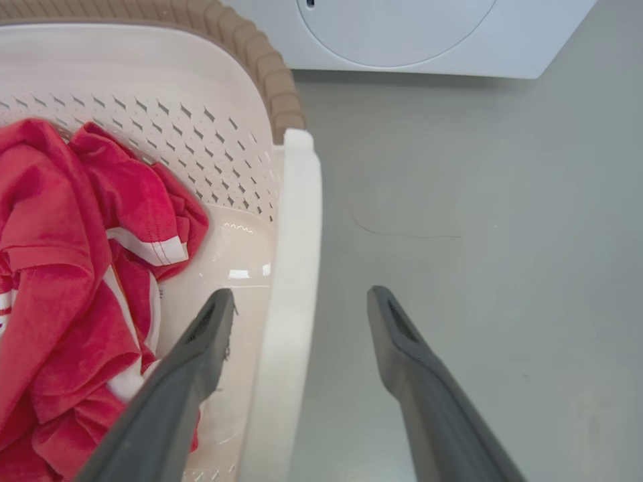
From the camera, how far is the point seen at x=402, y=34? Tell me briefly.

I'd say 190 mm.

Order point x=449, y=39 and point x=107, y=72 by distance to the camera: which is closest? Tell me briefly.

Looks like point x=107, y=72.

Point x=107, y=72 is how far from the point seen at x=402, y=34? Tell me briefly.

Looks like 159 mm.

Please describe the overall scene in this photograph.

A light-coloured plastic basket with a brown woven-style rim stands at the left, holding a crumpled red garment with white trim. Two dark gripper fingers extend into view from the bottom, on either side of the basket's pale edge. The floor is plain grey-green, and part of a white object with a circular outline is visible at the top.

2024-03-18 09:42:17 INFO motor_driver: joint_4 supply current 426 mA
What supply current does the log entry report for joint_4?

426 mA

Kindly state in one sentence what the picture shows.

The picture shows a robotic gripper positioned at the edge of a pale plastic basket that contains red fabric with white trim.

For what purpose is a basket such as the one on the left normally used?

It is normally used for holding or carrying laundry and other household items.

